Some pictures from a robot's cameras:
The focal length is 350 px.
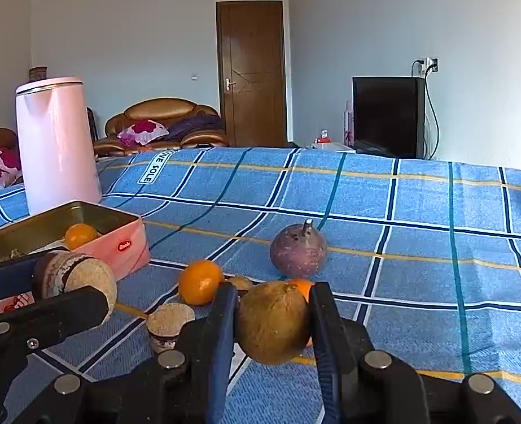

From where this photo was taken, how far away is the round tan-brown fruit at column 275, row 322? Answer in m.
Roughly 0.10 m.
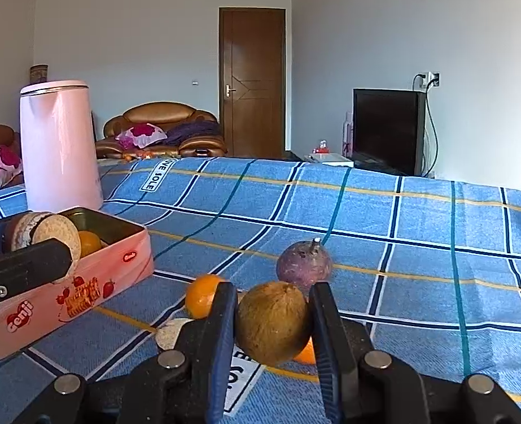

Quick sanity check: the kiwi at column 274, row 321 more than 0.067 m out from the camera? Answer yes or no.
Yes.
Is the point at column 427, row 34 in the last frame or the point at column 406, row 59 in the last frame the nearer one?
Closer: the point at column 427, row 34 in the last frame
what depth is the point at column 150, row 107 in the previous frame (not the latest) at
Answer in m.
I'd say 3.83 m.
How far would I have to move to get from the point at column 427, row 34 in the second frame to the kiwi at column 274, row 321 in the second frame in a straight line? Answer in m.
Straight line: 1.95 m.
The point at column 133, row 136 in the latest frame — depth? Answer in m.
It's roughly 3.45 m from the lens.
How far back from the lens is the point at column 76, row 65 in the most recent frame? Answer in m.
I'd estimate 3.80 m.
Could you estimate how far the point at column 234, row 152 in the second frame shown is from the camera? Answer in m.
Close to 4.64 m.
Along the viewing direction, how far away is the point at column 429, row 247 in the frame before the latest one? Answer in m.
Looks like 0.33 m.
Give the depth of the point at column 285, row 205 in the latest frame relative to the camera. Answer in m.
The depth is 0.48 m.
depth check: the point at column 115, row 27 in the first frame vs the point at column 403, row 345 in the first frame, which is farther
The point at column 115, row 27 in the first frame is the more distant one.
